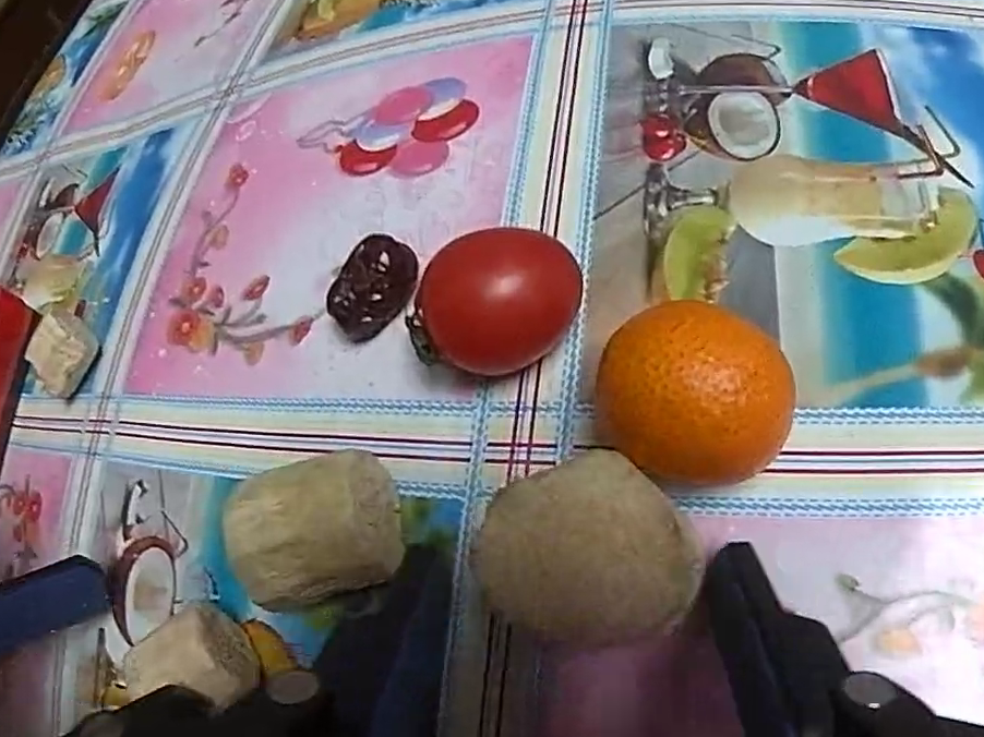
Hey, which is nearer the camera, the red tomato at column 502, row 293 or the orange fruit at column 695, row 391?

The orange fruit

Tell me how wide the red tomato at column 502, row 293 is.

3.1 centimeters

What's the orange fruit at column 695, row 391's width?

3.3 centimeters

